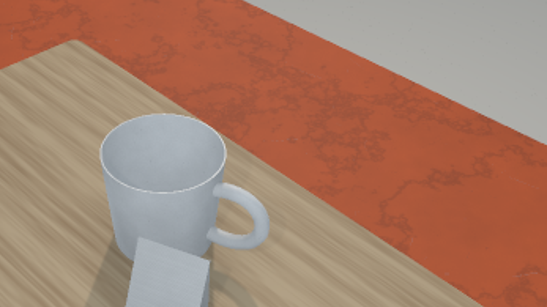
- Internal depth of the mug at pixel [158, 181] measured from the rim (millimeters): 66 mm
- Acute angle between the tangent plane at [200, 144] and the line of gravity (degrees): 5 deg
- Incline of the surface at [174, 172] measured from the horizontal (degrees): 85 deg
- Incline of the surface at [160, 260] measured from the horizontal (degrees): 65 deg
